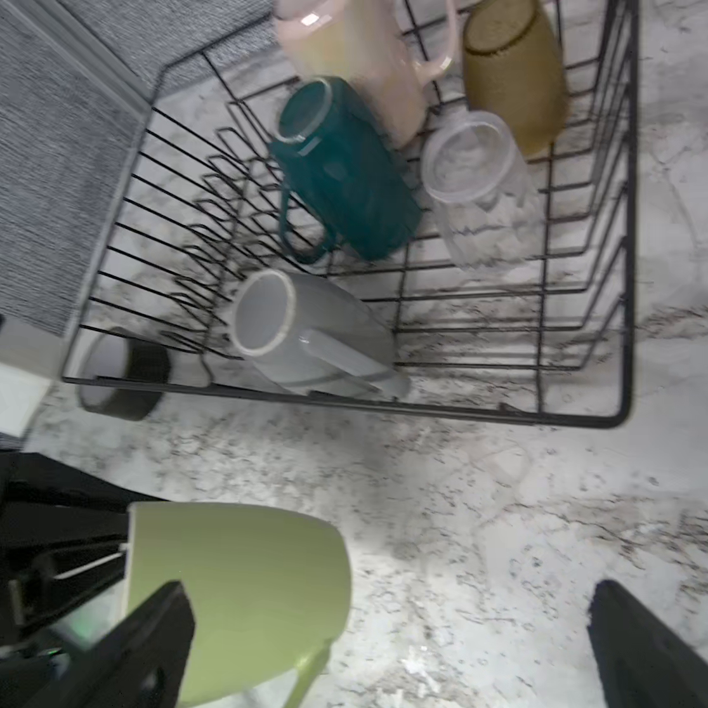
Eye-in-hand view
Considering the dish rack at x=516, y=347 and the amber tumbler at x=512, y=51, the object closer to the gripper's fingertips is the dish rack.
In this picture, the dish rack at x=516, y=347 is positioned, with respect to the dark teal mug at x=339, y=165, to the right.
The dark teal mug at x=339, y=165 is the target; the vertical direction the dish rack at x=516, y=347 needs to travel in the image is up.
